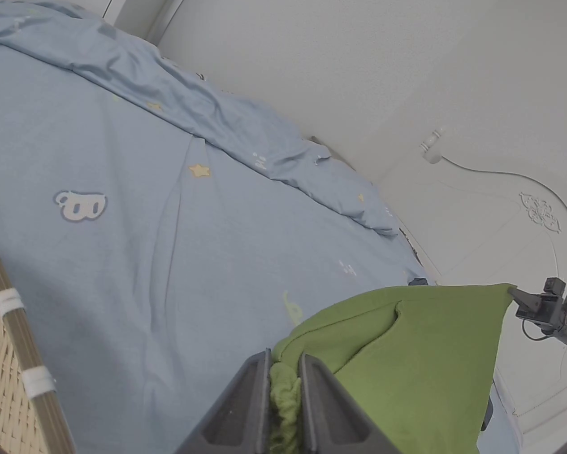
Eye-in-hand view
The estimated depth of the point at column 92, row 381 from the camera is 92 mm.
The point at column 429, row 100 and the point at column 182, row 269 differ in depth, and the closer of them is the point at column 182, row 269.
Relative to the camera, the point at column 134, row 114 sits at a depth of 319 mm.
The distance from the camera to the point at column 378, row 228 is 751 mm.
The extra depth of the point at column 320, row 86 over the point at column 264, row 142 is 857 mm.
The direct distance between the point at column 429, row 100 and the point at column 92, row 381 works out to 1833 mm.
